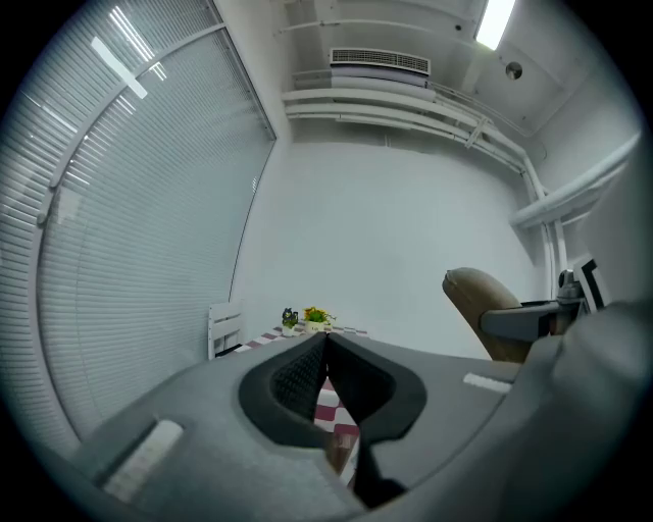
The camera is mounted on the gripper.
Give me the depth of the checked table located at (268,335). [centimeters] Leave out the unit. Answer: 73.1
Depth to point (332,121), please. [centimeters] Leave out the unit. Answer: 147.6
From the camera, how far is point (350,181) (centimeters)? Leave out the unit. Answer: 132.6
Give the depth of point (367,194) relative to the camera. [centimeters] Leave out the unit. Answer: 129.2
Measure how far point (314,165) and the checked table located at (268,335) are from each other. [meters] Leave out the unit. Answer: 1.502
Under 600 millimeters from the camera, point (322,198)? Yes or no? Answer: No
